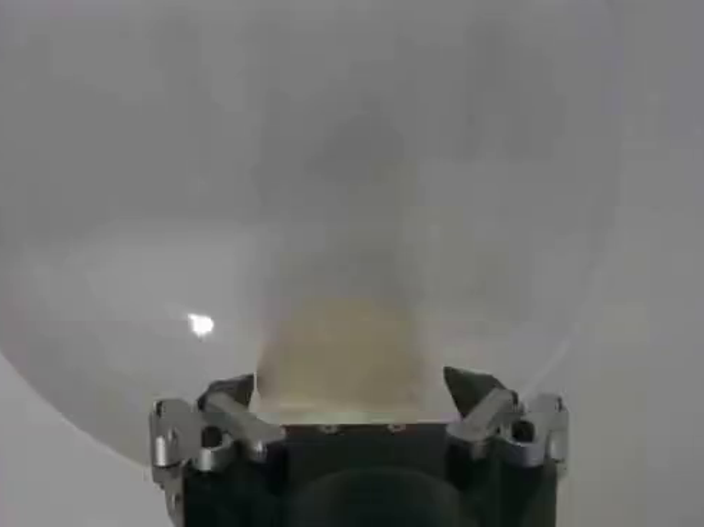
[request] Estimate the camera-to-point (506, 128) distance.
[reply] 9.3 inches
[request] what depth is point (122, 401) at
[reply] 9.0 inches
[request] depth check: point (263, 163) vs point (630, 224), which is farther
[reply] point (630, 224)
